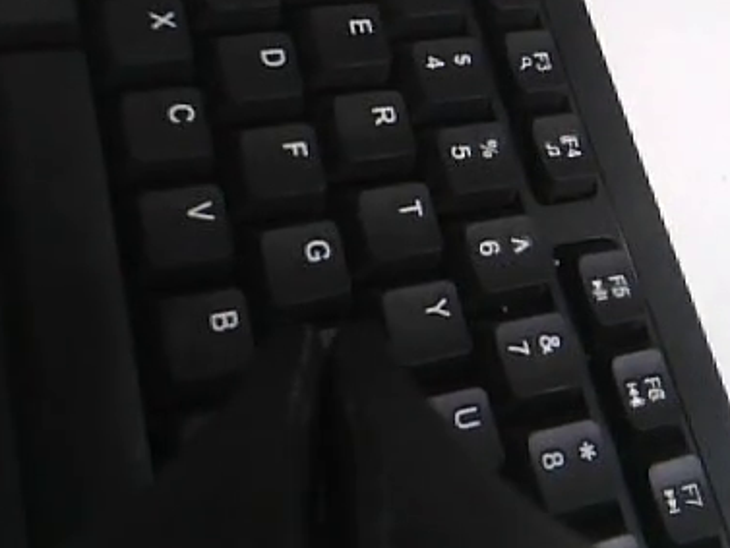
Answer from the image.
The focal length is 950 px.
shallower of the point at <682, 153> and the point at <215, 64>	point at <215, 64>
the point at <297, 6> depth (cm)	18.3
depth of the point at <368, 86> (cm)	18.4
